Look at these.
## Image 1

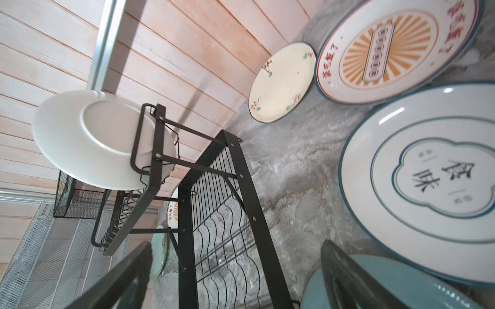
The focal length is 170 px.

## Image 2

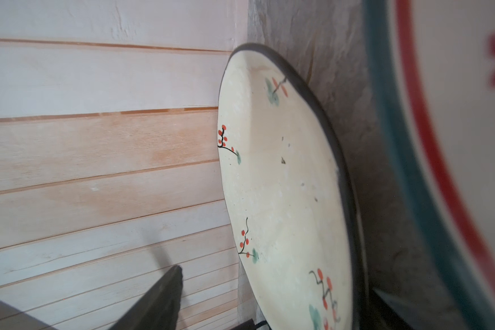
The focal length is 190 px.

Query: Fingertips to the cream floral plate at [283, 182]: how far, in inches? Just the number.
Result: 2.1
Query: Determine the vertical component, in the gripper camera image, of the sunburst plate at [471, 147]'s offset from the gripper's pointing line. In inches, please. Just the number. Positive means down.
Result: -2.8
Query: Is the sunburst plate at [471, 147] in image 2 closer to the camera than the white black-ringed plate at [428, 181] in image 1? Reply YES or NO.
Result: YES.
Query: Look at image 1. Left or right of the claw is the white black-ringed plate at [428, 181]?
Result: right
